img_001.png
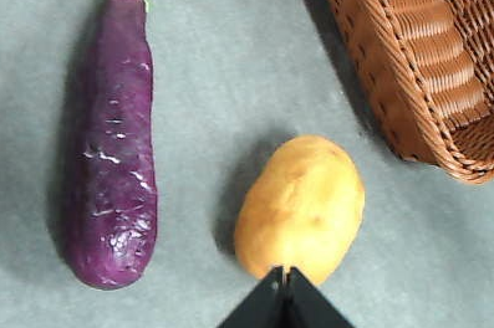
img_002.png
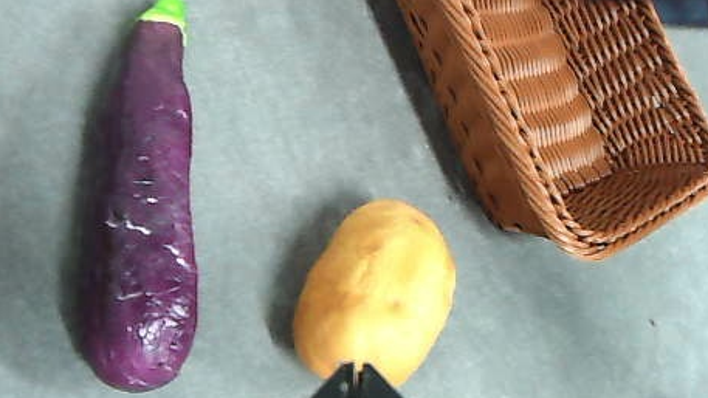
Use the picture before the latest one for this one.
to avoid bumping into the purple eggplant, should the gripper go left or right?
right
